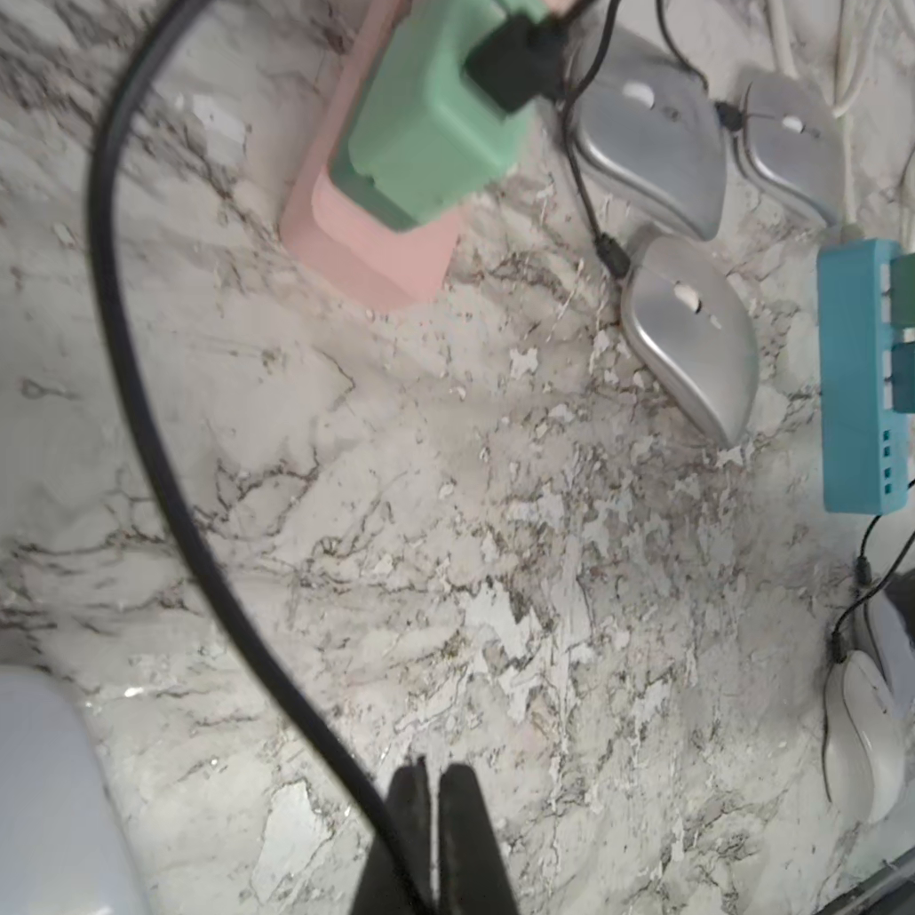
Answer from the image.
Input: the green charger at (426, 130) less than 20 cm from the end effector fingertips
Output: Yes
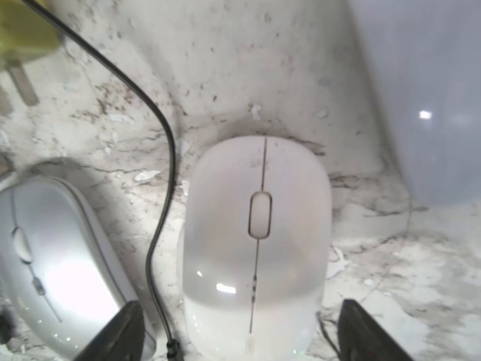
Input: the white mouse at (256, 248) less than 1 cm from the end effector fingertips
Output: No
